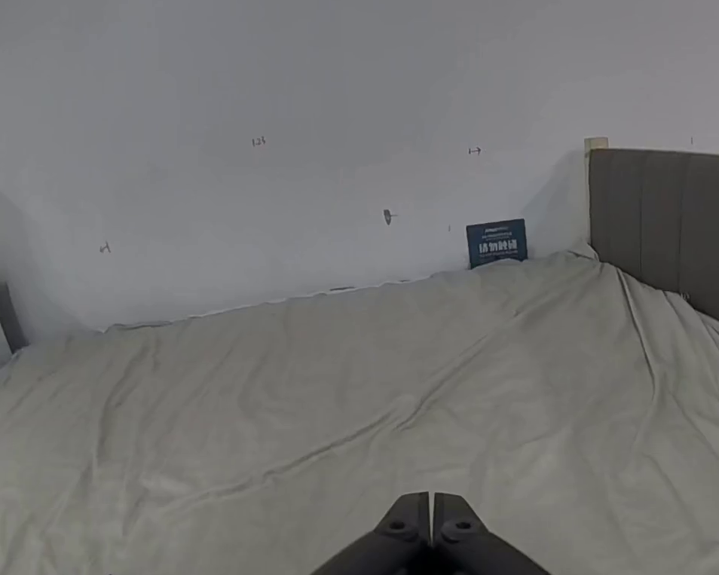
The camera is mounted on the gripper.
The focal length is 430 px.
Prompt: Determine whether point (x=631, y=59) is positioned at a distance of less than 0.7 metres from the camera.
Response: No

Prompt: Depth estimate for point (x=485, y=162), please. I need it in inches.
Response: Around 45.5 inches

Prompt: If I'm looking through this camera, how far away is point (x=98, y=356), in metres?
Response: Around 1.056 metres

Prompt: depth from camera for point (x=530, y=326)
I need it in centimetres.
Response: Around 71.5 centimetres

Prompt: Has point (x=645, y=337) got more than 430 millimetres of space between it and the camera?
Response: Yes

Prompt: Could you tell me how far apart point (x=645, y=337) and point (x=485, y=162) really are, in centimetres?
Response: Around 74.2 centimetres

